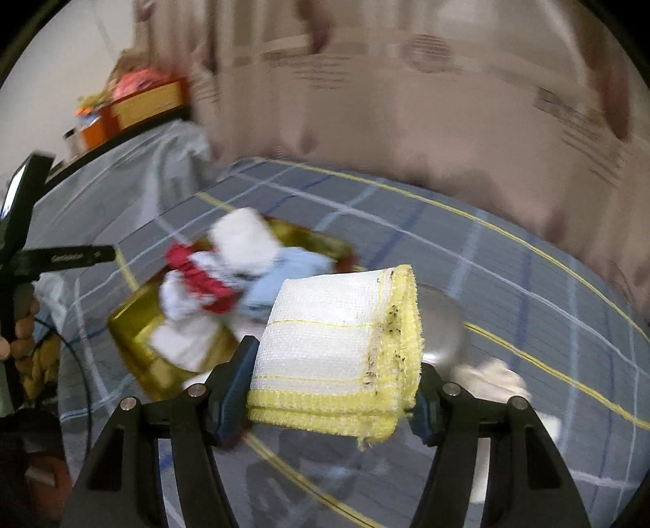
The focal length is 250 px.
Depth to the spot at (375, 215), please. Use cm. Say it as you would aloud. Thirty-nine centimetres.
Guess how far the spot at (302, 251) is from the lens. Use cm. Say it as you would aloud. Twenty-seven centimetres.
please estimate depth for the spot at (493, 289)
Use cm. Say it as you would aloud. Twenty-seven centimetres.
